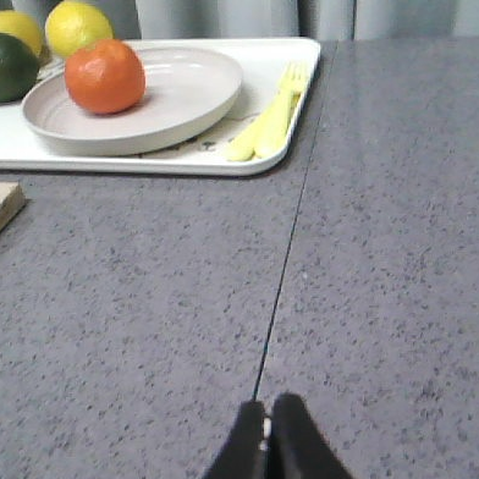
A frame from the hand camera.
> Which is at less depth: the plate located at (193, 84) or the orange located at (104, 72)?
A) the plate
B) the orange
B
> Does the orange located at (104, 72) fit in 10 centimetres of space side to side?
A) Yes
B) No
A
